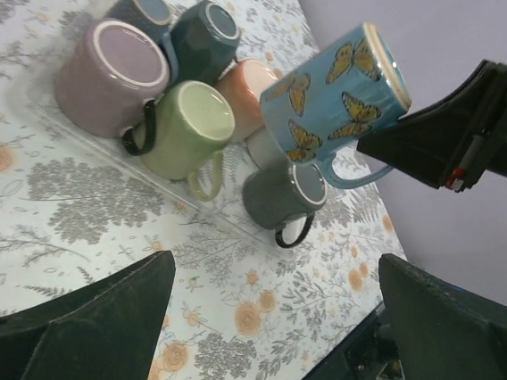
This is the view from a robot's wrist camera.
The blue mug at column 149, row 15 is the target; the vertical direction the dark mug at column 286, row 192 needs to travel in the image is up.
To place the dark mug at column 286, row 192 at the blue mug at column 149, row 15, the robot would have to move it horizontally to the left in the image.
